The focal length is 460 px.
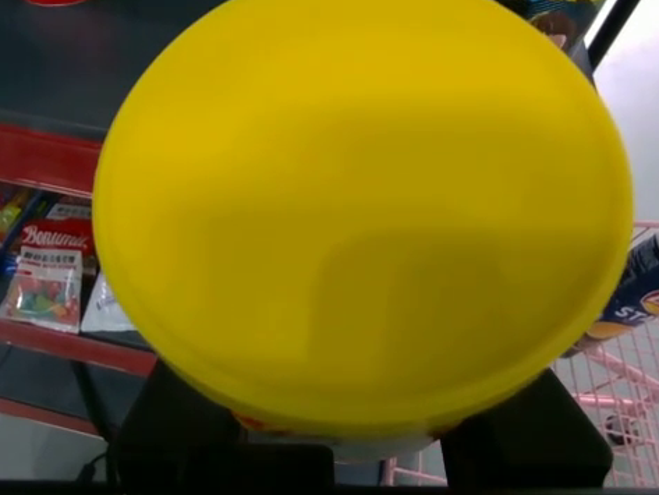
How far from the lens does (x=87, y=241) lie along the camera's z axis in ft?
2.15

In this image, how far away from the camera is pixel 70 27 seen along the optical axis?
350 millimetres

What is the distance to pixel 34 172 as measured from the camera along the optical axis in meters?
0.29

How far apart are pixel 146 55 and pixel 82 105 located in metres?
0.07

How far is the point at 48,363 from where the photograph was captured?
38.50 inches

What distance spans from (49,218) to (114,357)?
0.835 ft

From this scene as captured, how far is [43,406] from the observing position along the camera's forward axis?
933 millimetres

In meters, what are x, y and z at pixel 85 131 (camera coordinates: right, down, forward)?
(-0.156, -0.074, 0.280)

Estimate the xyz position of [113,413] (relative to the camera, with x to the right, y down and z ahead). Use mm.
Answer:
(-463, 355, 941)

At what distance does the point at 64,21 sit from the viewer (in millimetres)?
354

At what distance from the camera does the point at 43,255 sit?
2.111 feet

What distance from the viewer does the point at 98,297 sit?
0.63 m

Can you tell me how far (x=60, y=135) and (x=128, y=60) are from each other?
0.279 ft

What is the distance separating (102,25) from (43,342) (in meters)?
0.49

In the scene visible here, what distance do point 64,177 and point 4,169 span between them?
4.5 cm

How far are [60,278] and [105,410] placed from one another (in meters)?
0.44

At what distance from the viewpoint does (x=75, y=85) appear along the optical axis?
0.30 meters

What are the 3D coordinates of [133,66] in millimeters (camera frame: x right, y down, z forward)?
(-144, -132, 324)
